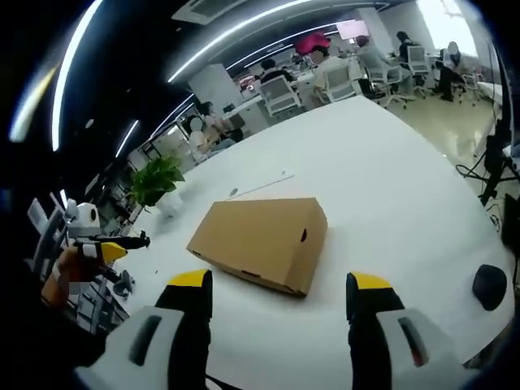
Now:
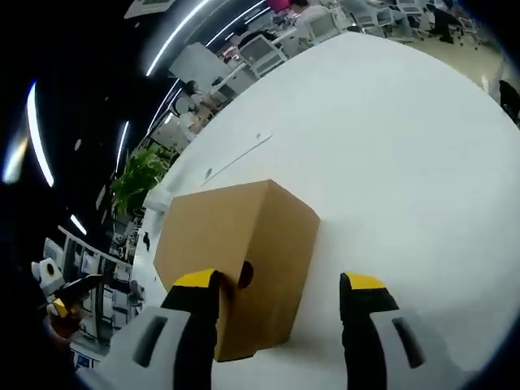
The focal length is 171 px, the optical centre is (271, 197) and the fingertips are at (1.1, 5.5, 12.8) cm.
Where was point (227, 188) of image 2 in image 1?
[274, 200]
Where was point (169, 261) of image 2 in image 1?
[209, 248]
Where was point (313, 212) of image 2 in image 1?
[327, 221]
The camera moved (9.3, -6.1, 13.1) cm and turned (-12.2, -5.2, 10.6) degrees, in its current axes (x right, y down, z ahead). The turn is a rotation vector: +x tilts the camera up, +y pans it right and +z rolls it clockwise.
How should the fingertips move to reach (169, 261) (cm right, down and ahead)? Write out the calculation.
Same point in image 1: (209, 248)
Lens distortion: too large to triangulate
Estimated depth ≈ 20.8 cm
Right of the camera ≈ -15.0 cm
Down from the camera ≈ 9.4 cm
From the fingertips = (right, down, depth) − fingertips = (-15.0, 9.4, 20.8) − (1.1, 5.5, 12.8) = (-16.1, 3.9, 8.0) cm
Between the fingers? no
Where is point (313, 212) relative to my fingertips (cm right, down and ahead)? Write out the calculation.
Same point in image 1: (327, 221)
Lens distortion: small
Corrected for the turn = (327, 221) rotated by (12.2, 5.2, -10.6) degrees = (345, 172)
Parallax in y = 172 − 212 = -40 px
Pixels from centre = 172 − 197 = -25 px
Depth = (focal length × move down − pixels from centre × move ahead) / parallax = (171 × (-6.1) − (-25) × 13.1) / (-40) = (-1043.1 − (-327.5)) / (-40) = -715.6 / (-40) = 17.9 cm
Right of the camera = (x − centre x) × depth / focal length = (313 − 271) × 17.9 / 171 = 4.4 cm
Down from the camera = (y − centre y) × depth / focal length = (212 − 197) × 17.9 / 171 = 1.6 cm
From the fingertips = (right, down, depth) − fingertips = (4.4, 1.6, 17.9) − (1.1, 5.5, 12.8) = (3.3, -3.9, 5.1) cm
Between the fingers? no
